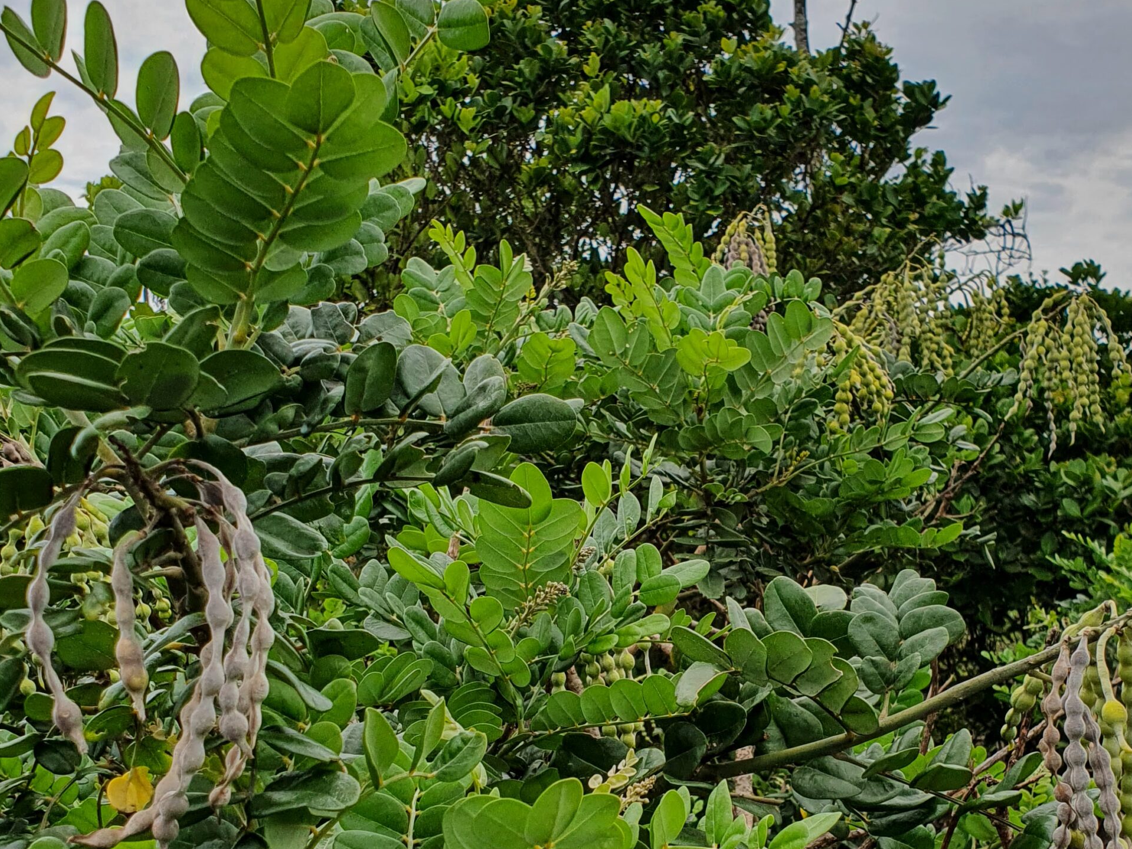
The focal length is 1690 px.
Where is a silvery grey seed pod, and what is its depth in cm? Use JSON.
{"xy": [254, 602], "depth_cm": 70.3}
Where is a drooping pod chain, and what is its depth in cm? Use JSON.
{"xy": [219, 667], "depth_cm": 67.9}
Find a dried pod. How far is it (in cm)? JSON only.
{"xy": [45, 635], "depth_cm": 69.6}
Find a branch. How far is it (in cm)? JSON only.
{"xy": [918, 710], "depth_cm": 97.6}
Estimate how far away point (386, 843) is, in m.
0.842
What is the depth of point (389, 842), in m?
0.842
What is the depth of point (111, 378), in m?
0.748
